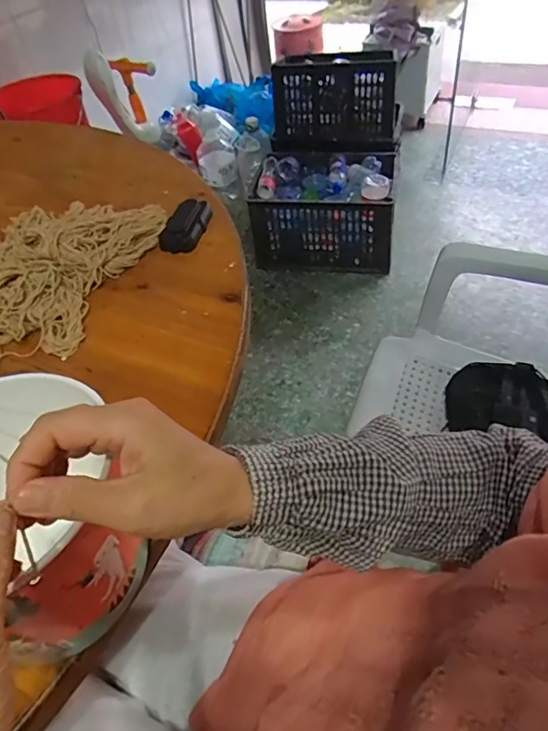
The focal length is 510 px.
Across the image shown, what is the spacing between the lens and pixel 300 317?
1.679 metres

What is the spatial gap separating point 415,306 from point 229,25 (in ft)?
5.893

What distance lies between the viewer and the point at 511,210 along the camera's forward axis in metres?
1.954

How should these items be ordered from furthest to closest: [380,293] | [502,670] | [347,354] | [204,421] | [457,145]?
1. [457,145]
2. [380,293]
3. [347,354]
4. [204,421]
5. [502,670]

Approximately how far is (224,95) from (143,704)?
8.508 feet

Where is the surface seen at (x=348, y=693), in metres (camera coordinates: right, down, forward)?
(0.050, 0.217, 0.356)

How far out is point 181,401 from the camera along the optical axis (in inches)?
20.42

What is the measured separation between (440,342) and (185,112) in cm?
173.3

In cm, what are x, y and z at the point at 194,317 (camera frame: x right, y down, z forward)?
(-9.2, -5.7, 59.8)

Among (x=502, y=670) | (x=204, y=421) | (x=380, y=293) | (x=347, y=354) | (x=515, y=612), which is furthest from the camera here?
(x=380, y=293)

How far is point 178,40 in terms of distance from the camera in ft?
7.929

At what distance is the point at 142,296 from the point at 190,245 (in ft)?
0.337

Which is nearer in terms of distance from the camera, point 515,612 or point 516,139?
point 515,612

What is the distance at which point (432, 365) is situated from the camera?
3.161 feet

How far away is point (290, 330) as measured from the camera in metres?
1.654

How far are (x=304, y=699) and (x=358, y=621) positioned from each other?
3.62 inches

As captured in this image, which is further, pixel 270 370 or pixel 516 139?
pixel 516 139

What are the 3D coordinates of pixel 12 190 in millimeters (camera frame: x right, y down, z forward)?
(-439, -295, 865)

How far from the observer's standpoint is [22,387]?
38.0 centimetres

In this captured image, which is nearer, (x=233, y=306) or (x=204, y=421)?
(x=204, y=421)

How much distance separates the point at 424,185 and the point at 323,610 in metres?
1.969

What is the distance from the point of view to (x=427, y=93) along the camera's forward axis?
244.5cm

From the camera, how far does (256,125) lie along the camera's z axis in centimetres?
198.7
